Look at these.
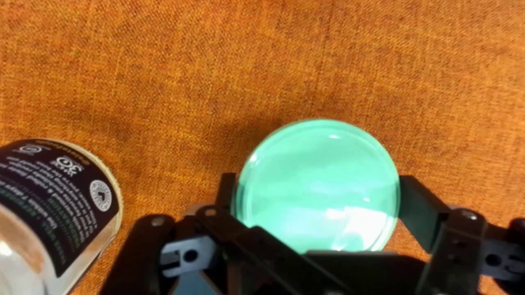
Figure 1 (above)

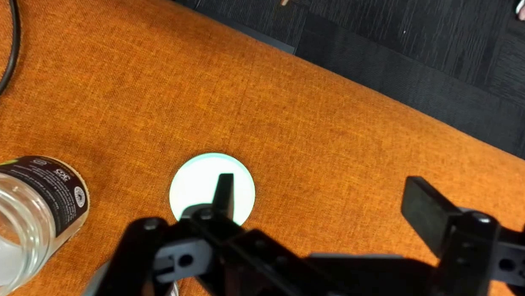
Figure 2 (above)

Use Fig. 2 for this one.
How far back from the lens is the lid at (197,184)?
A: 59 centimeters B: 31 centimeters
B: 31 centimeters
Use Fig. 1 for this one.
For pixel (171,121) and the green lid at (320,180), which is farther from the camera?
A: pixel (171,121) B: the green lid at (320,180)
A: pixel (171,121)
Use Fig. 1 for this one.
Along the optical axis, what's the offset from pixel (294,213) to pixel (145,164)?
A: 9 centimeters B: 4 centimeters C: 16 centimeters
B: 4 centimeters
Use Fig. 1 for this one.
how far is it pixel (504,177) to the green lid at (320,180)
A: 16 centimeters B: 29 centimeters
A: 16 centimeters
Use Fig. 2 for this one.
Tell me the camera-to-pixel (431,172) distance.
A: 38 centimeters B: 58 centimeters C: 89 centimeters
A: 38 centimeters
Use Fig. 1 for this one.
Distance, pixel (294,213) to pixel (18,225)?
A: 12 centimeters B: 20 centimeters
A: 12 centimeters
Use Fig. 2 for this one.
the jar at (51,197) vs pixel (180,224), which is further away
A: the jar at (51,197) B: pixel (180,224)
A: the jar at (51,197)
